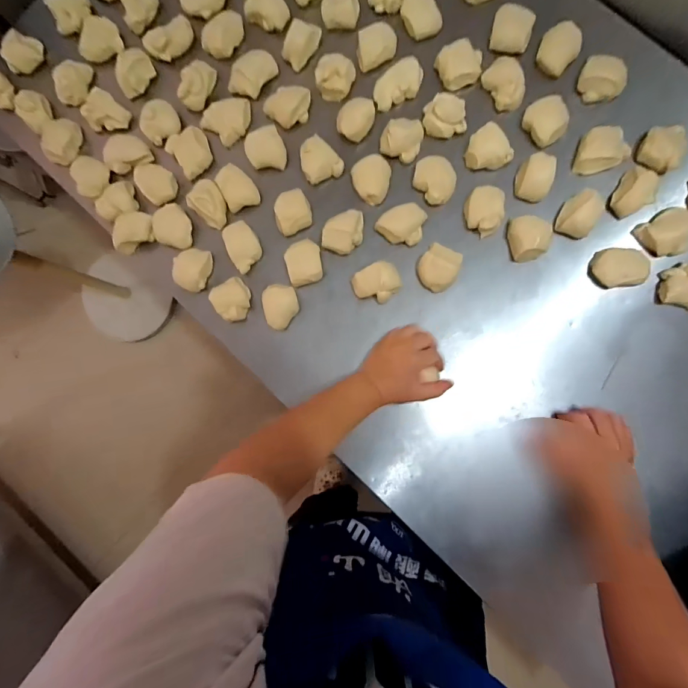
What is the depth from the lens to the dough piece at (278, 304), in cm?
57.9
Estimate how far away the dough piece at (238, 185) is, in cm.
60.1
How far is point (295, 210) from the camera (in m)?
0.58
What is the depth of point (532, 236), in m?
0.54
